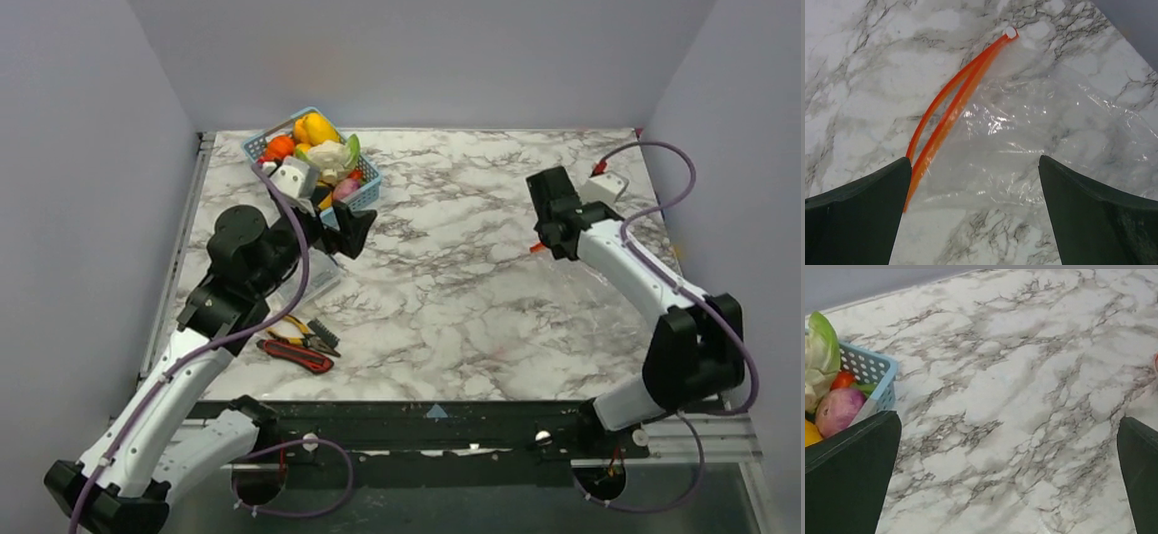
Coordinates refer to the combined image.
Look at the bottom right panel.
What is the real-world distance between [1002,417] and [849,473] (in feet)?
1.456

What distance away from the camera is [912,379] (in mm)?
585

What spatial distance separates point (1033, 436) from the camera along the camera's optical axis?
0.538 metres

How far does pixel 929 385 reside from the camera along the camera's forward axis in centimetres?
58.0

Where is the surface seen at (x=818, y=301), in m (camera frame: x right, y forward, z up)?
(-0.271, 0.645, 0.169)

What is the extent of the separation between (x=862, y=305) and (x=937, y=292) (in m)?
0.136

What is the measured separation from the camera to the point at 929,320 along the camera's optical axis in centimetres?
65.8

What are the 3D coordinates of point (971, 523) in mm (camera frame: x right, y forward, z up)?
(-11, 466, -148)

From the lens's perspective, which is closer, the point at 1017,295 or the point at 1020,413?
the point at 1020,413

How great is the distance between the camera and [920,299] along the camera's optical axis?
68.9cm

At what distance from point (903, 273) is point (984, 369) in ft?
0.815

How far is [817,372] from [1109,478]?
39.5 centimetres

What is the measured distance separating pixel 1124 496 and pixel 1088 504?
53 mm

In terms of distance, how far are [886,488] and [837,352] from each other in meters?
0.378

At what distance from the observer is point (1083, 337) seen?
2.153 feet

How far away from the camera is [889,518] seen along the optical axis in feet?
1.528

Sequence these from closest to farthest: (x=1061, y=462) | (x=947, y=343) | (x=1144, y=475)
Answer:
(x=1144, y=475), (x=1061, y=462), (x=947, y=343)

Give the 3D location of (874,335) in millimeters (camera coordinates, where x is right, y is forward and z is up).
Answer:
(-175, 631, 109)

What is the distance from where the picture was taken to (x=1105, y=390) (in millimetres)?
591

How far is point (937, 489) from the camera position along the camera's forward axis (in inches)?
19.22

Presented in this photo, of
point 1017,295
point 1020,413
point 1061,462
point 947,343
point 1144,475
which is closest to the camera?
point 1144,475

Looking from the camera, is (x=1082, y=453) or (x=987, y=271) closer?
(x=1082, y=453)

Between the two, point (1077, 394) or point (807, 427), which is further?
point (1077, 394)
